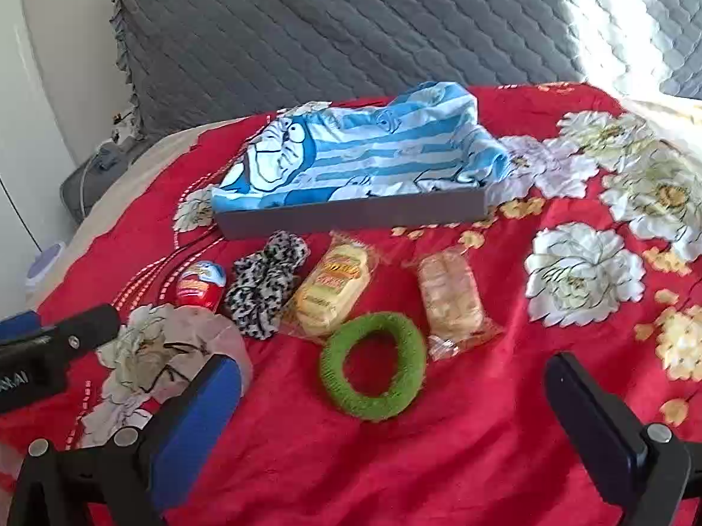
For a two-finger grasp, how wide is the green scrunchie in cm? ~7.4 cm
How far does the camera sit from the green scrunchie in cm? ~22.4 cm
